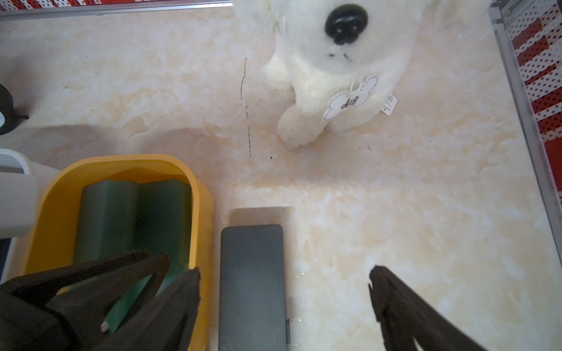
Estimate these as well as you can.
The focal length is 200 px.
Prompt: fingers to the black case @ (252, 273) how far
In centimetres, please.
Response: 12.5 centimetres

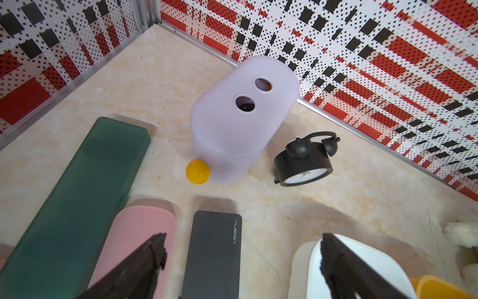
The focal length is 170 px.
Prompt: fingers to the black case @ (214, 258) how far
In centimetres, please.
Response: 14.7 centimetres

